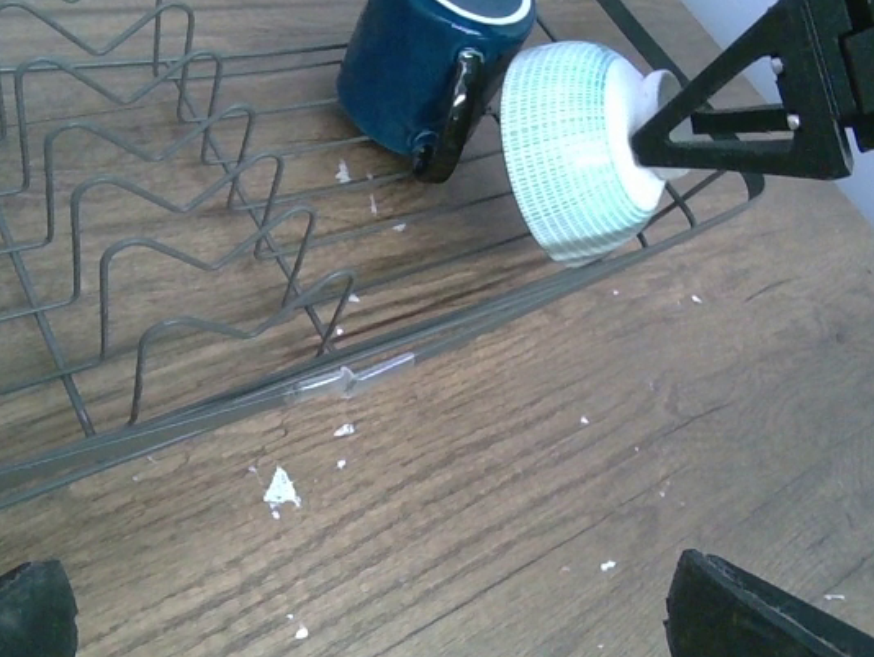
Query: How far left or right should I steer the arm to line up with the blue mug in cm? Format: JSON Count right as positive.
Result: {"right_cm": 3.6}
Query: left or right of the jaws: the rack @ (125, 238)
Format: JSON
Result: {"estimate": "left"}
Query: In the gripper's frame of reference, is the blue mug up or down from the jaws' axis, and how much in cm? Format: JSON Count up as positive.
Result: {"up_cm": 8.8}
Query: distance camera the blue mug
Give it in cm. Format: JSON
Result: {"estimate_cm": 30.9}
